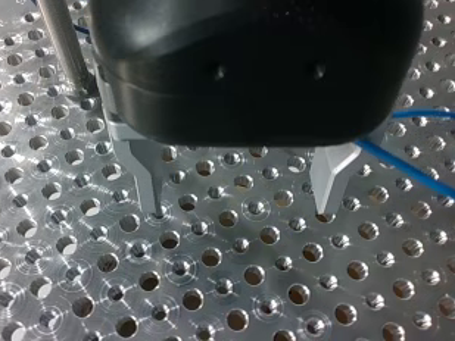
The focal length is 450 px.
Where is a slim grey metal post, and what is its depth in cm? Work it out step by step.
Pixel: (62, 44)
Edges: (54, 48), (76, 39)
Size in pixels = √((76 - 54)² + (48 - 39)²) = 24 px
Real size ≈ 1.1 cm
Distance from the camera = focal length · real size / size in pixels = 450 · 1.1 / 24 = 20.6 cm
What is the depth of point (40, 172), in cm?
21.3
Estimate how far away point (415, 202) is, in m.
0.21
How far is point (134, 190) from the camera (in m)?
0.21
